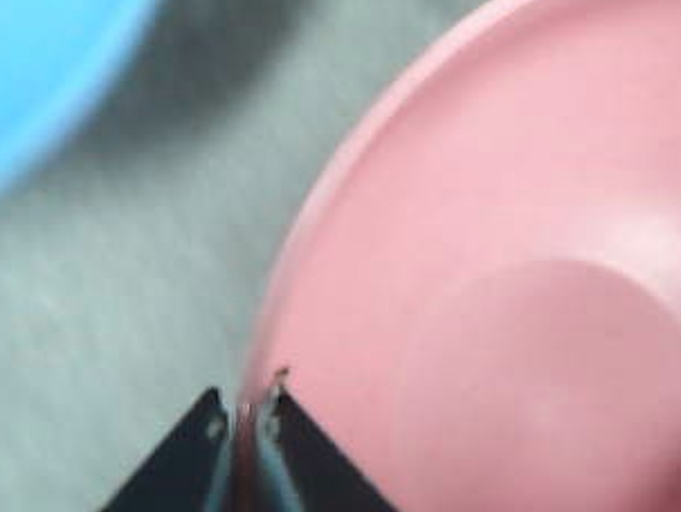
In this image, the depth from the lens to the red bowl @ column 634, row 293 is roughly 17.8 cm.
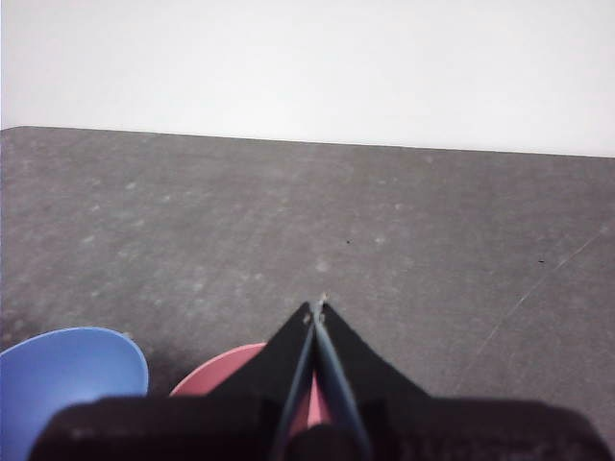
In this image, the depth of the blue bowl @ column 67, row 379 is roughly 36.2 cm.
